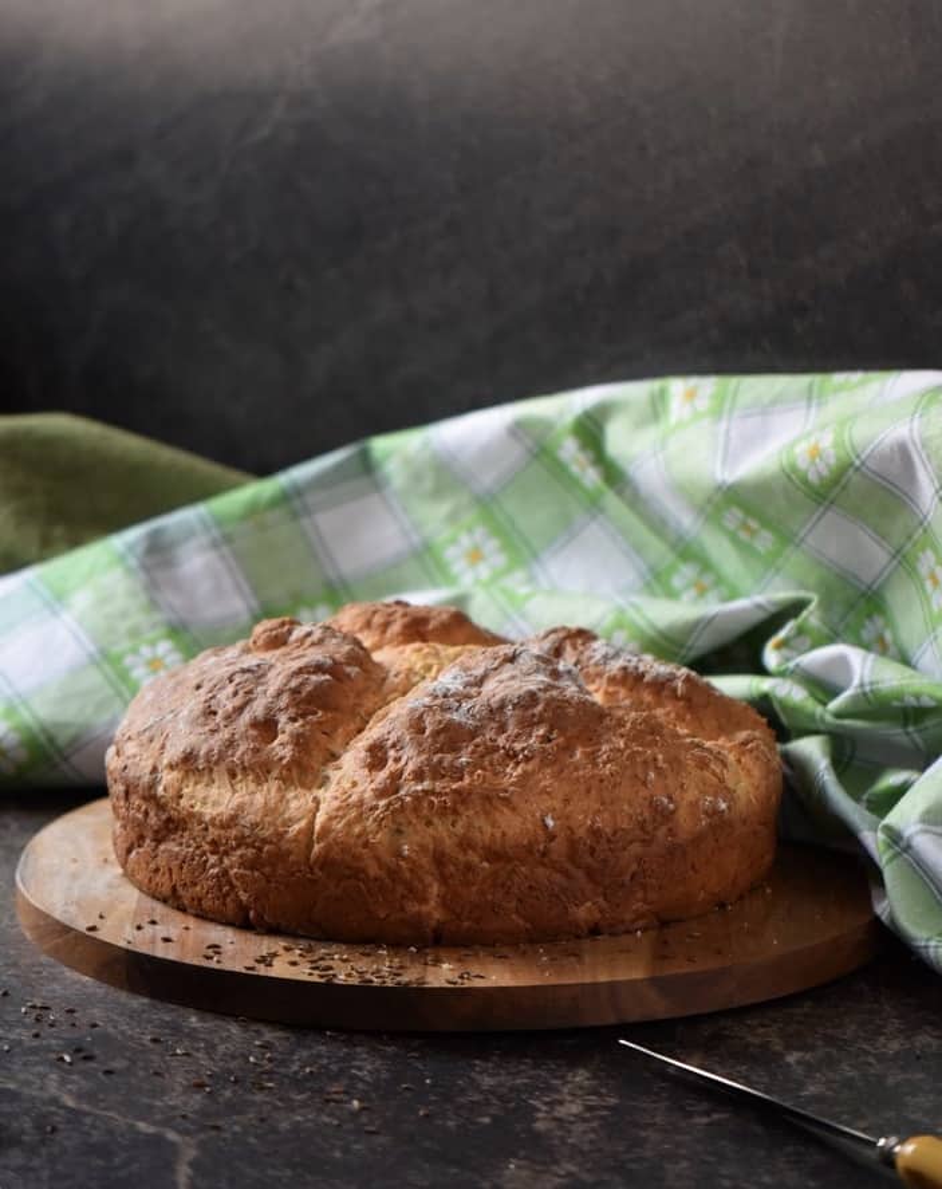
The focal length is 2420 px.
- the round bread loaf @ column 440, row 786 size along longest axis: 222 millimeters
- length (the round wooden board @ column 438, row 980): 268 millimeters
